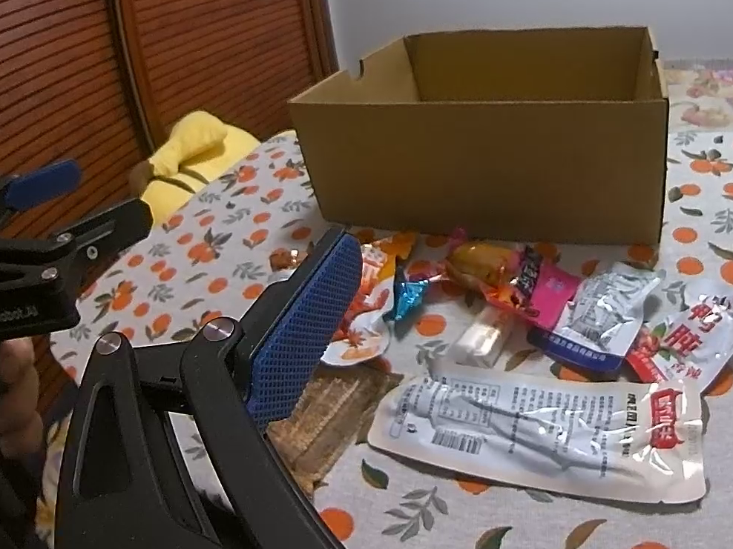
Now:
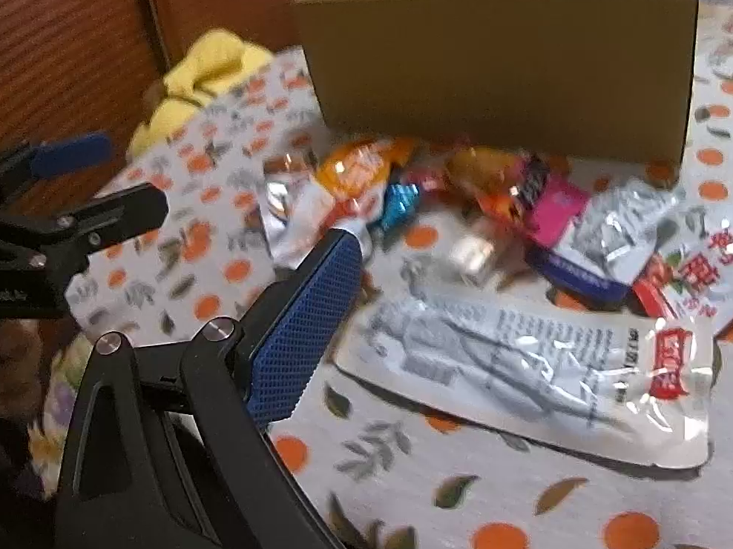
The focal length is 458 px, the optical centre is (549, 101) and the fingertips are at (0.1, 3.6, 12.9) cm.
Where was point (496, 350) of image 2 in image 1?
[516, 421]
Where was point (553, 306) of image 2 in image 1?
[559, 379]
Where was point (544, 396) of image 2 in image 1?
[562, 454]
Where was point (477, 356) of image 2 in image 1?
[499, 427]
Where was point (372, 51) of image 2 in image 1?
[368, 153]
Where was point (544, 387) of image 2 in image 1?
[561, 448]
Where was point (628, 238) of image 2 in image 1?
[619, 317]
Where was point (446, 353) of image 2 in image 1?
[471, 426]
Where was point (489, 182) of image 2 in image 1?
[490, 274]
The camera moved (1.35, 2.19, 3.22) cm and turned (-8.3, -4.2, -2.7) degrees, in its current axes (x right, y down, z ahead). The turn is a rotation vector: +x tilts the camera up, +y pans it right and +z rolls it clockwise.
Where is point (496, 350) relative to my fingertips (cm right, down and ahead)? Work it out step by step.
Match in image 1: (516, 421)
Lens distortion: too large to triangulate
Estimated depth ≈ 17.1 cm
Right of the camera ≈ -2.2 cm
Down from the camera ≈ 10.5 cm
From the fingertips = (right, down, depth) − fingertips = (-2.2, 10.5, 17.1) − (0.1, 3.6, 12.9) = (-2.3, 6.9, 4.2) cm
Would the fingertips close on that exact spot? no
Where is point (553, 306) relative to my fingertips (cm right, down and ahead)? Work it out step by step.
Match in image 1: (559, 379)
Lens distortion: large, but it mostly cancels out here
With the camera's turn undone = (559, 379) rotated by (8.3, 4.2, 2.7) degrees = (580, 297)
Shift in x = 580 − 553 = 27 px
Pixels from centre = 580 − 549 = 31 px
Depth = (focal length × move right − pixels from centre × move ahead) ÷ shift = (458 × 1.35 − 31 × 3.22) ÷ 27 = (618.3 − 99.82) ÷ 27 = 518.48 ÷ 27 = 19.2 cm
Right of the camera ≈ 0.2 cm
Down from the camera ≈ 9.2 cm
From the fingertips = (right, down, depth) − fingertips = (0.2, 9.2, 19.2) − (0.1, 3.6, 12.9) = (0.1, 5.6, 6.3) cm
Would the fingertips close on that exact spot? no
